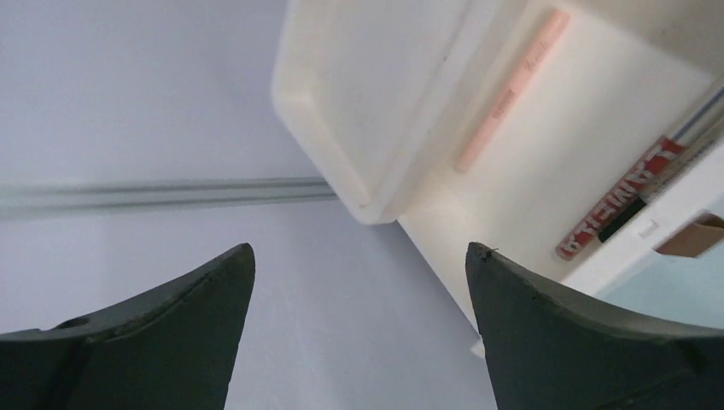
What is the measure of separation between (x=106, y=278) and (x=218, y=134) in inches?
9.01

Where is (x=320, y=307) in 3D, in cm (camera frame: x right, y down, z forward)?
(-6.1, 14.4, 51.9)

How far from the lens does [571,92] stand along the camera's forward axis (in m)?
0.238

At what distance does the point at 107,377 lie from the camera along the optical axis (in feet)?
0.208

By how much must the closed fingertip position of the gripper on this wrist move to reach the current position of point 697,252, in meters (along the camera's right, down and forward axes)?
(0.161, 0.004, 0.025)

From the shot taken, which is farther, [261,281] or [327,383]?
[261,281]

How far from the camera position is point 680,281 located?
326mm

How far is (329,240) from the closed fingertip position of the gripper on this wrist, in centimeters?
46.7

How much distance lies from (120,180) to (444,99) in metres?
0.474

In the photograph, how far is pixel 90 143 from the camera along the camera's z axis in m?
0.445

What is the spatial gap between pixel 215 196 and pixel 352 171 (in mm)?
327

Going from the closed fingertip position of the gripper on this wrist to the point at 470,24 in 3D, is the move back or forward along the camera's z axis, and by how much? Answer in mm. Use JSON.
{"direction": "forward", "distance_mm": 47}

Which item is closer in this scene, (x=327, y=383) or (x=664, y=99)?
(x=664, y=99)

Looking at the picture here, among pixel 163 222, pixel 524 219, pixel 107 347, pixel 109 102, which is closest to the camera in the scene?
pixel 107 347

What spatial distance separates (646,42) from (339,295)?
453 mm

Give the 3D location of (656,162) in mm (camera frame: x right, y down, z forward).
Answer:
(157, -23, 195)

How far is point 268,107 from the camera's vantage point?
1.690 feet

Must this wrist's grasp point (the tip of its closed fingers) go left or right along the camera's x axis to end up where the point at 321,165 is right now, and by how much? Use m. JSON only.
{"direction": "left", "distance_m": 0.037}

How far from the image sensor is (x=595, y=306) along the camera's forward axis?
81mm

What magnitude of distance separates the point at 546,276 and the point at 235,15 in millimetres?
408

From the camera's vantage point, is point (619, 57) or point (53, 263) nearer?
point (619, 57)

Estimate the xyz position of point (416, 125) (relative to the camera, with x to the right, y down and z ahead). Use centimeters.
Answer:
(3.4, -5.2, 23.7)

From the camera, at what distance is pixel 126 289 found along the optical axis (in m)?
0.438

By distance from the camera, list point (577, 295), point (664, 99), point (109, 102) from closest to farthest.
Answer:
point (577, 295)
point (664, 99)
point (109, 102)

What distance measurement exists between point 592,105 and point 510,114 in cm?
5.8

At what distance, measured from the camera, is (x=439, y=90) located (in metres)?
0.220

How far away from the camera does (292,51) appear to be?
1.149 ft
